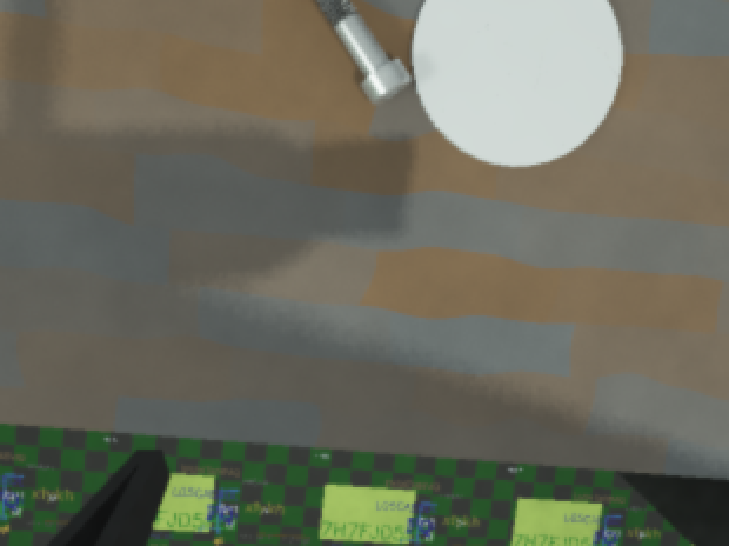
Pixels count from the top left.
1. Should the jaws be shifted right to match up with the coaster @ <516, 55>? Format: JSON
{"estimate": true}
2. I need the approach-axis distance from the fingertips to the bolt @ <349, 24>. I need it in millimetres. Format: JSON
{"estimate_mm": 188}
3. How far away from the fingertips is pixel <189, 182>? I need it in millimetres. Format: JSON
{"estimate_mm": 198}
